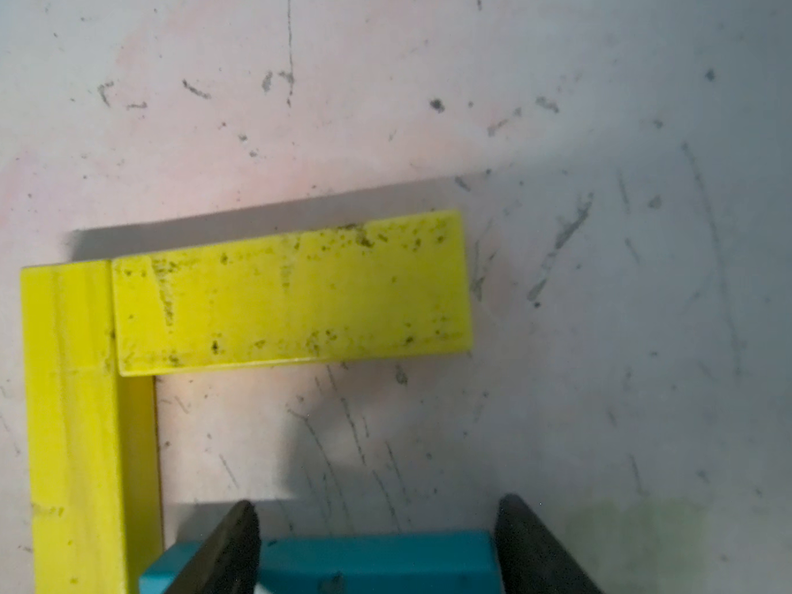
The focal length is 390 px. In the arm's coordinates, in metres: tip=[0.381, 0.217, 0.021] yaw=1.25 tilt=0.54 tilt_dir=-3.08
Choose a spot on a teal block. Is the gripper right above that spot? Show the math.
Teal block: pixel (378, 582)
Spot straight below the gripper: (376, 496)
Gap right in the image: about 0.004 m
Gap up in the image: about -0.012 m
Image right, in the arm's axes = (cos(yaw), sin(yaw)) = (cos(1.25), sin(1.25)) = (0.315, 0.949)
Image up, in the arm's axes = (-sin(yaw), cos(yaw)) = (-0.949, 0.315)
Move = gap right * image right + gap up * image up = 0.004 * (0.315, 0.949) + (-0.012) * (-0.949, 0.315) = (0.013, 0.000) m
Target = tip + move = (0.381, 0.217) + (0.013, 0.000) = (0.394, 0.217) m
Length of the move = sqrt(0.013^2 + 0.000^2) = 0.013 m
Lined up (within 0.02 m)? 0.013 < 0.02, so yes
